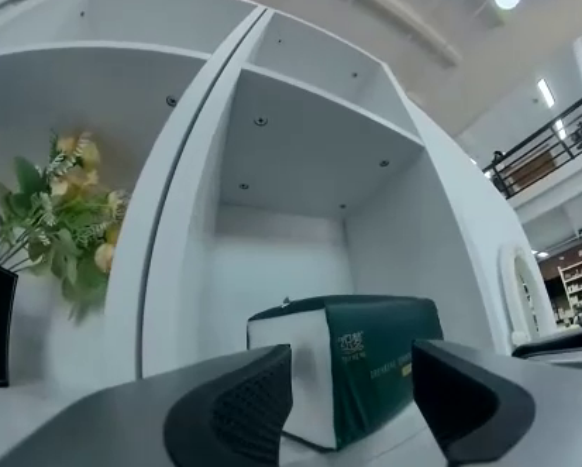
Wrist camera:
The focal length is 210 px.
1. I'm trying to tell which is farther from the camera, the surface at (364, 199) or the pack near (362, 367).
The surface at (364, 199)
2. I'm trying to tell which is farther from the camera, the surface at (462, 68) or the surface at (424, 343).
The surface at (462, 68)
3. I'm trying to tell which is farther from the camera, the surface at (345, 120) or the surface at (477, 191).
The surface at (477, 191)
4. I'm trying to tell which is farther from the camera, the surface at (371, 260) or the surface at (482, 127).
The surface at (482, 127)
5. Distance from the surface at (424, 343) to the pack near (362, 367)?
Approximately 3.5 cm
